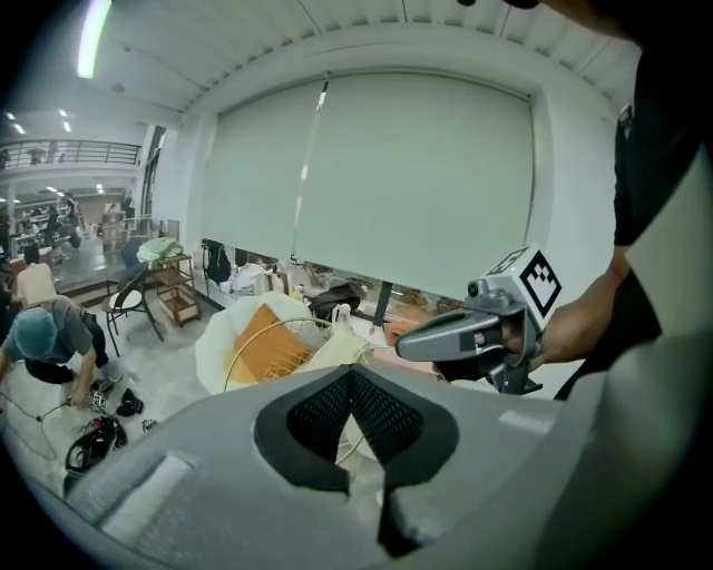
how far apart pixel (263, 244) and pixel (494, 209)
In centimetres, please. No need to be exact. about 191 centimetres
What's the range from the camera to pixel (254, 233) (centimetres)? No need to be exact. about 149 centimetres
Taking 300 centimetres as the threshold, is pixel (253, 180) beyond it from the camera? no
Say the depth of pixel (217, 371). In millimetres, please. about 816 millimetres
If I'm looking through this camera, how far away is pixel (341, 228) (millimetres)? about 1239 millimetres
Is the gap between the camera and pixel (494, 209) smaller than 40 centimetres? no
